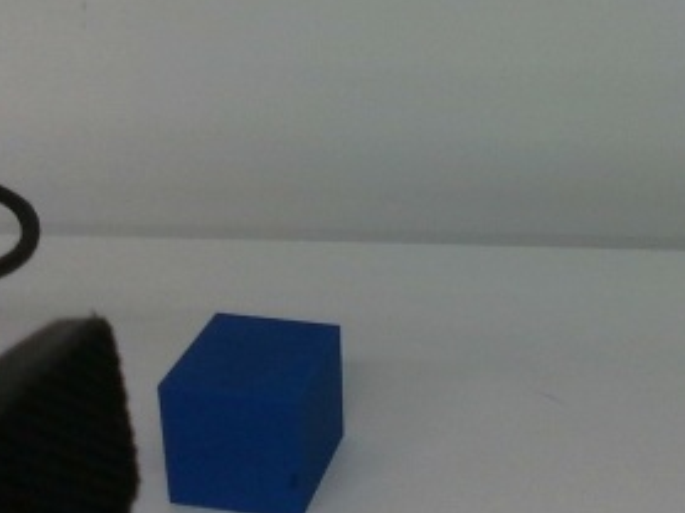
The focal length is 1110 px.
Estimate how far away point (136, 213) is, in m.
0.656
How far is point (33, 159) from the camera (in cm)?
64.4
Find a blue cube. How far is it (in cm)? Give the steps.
Pixel: (255, 383)
Edges: (162, 405), (340, 424)
Apparent span = √((340 − 162)² + (424 − 405)²) = 179 px
True span ≈ 7.0 cm
Depth = focal length × true span / apparent span = 1110 × 7.0 / 179 = 43.4 cm
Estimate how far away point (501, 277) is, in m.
0.582
